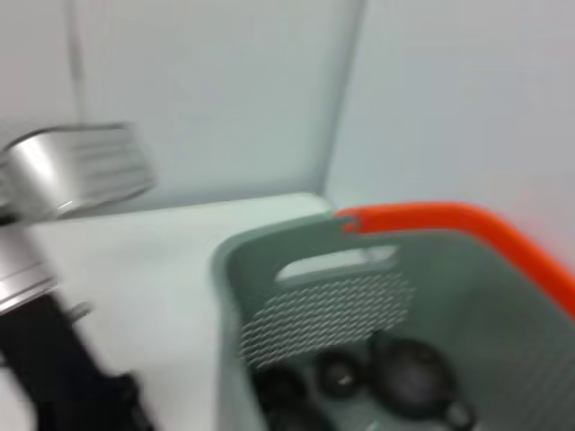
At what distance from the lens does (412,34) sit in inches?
20.29

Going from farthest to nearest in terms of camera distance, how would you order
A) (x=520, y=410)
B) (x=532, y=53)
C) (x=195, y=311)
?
1. (x=195, y=311)
2. (x=520, y=410)
3. (x=532, y=53)

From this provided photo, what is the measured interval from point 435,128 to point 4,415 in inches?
17.68

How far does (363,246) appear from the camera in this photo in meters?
0.443

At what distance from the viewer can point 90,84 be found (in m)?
0.564

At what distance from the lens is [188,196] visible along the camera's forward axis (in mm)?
701

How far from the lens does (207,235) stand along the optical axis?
65.8cm

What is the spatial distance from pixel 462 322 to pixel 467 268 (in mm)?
58

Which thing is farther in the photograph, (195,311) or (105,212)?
(105,212)

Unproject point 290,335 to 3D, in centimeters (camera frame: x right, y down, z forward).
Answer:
(-0.2, 10.3, 47.7)

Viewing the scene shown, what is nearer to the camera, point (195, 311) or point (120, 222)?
point (195, 311)

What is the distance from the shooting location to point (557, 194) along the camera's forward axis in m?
0.407

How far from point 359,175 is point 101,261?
30.8 cm

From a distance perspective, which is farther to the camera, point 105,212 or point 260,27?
point 105,212

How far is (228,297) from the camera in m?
0.333

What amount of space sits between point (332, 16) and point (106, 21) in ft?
0.768

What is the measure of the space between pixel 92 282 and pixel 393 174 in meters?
0.337

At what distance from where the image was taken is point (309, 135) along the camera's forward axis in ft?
2.279

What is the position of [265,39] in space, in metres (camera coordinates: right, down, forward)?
(-0.030, -0.192, 0.589)

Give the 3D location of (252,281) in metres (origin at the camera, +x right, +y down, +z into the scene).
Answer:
(-0.031, 0.047, 0.407)

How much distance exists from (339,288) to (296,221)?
9.4 cm

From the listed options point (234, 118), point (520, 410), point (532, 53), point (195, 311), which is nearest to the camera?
point (532, 53)

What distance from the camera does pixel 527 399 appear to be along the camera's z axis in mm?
449
